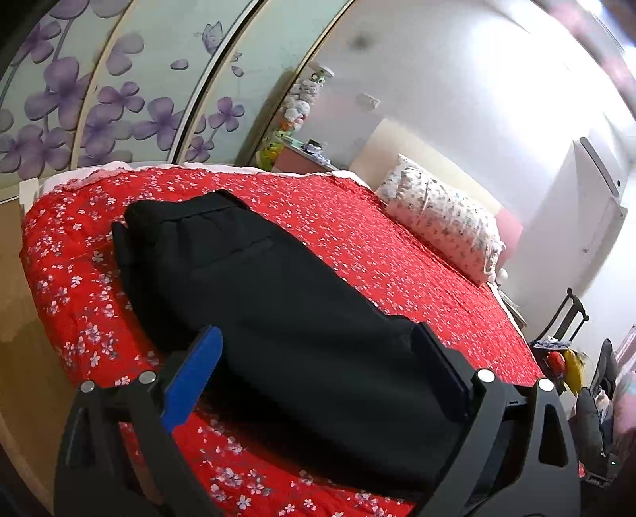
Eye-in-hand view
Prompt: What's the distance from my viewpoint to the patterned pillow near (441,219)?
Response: 111.3 centimeters.

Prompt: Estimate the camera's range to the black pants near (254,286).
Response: 20.1 centimeters.

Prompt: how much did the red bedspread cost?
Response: can't tell from the photo

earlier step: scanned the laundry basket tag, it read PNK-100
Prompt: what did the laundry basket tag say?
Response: PNK-100

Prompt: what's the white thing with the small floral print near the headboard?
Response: a pillow

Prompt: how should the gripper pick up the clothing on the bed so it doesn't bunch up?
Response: pinch an edge and lift slowly

